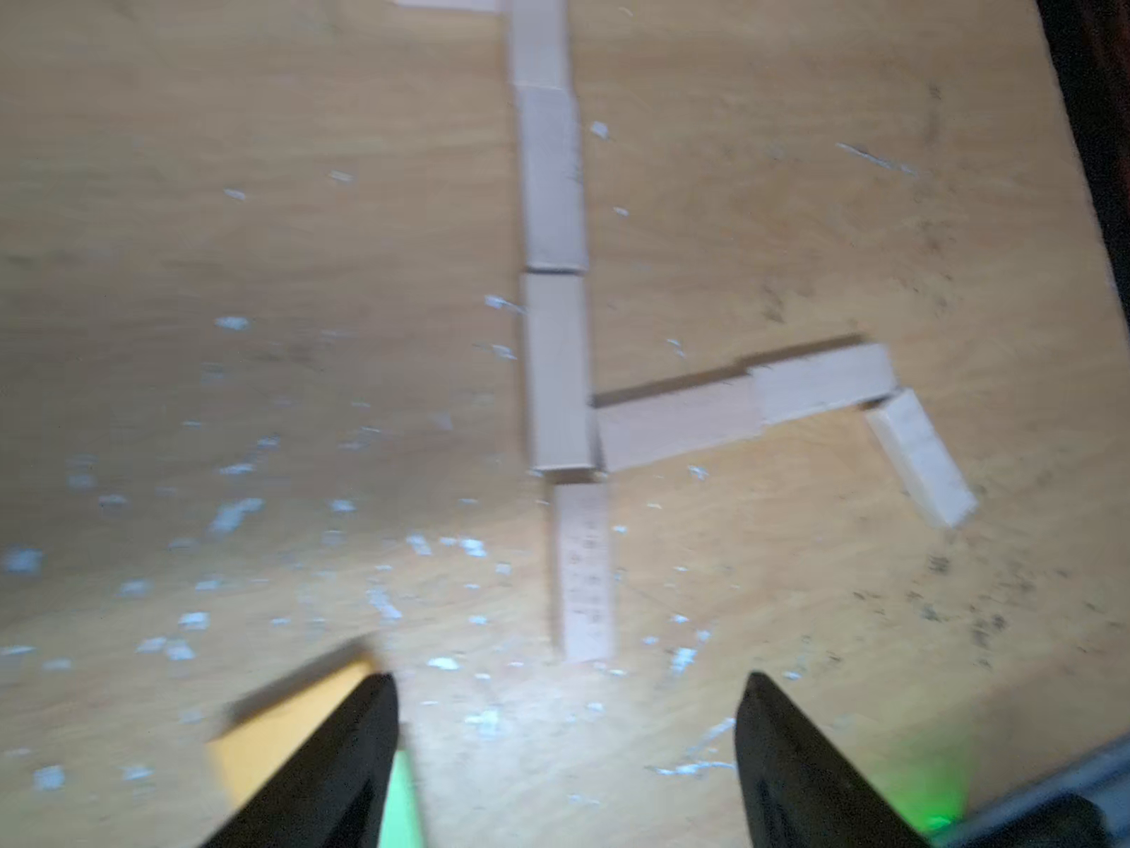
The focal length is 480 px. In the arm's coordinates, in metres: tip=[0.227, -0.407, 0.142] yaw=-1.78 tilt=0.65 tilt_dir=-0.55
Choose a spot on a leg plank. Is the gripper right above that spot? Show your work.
Leg plank: pixel (583, 579)
Where the gripper would land: (487, 585)
Offset right in the picture ≈ 0.042 m
Offset up in the picture ≈ 0.003 m
Picture right, in the arm's axes = (cos(yaw), sin(yaw)) = (cos(-1.78), sin(-1.78)) = (-0.208, -0.978)
Picture up, in the arm's axes = (-sin(yaw), cos(yaw)) = (0.978, -0.208)
Move = offset right * picture right + offset up * picture up = 0.042 * (-0.208, -0.978) + 0.003 * (0.978, -0.208) = (-0.006, -0.042) m
Target = tip + move = (0.227, -0.407) + (-0.006, -0.042) = (0.221, -0.449) m
Length of the move = sqrt((-0.006)^2 + (-0.042)^2) = 0.042 m
Lined up (within 0.02 m)? 0.042 >= 0.02, so no
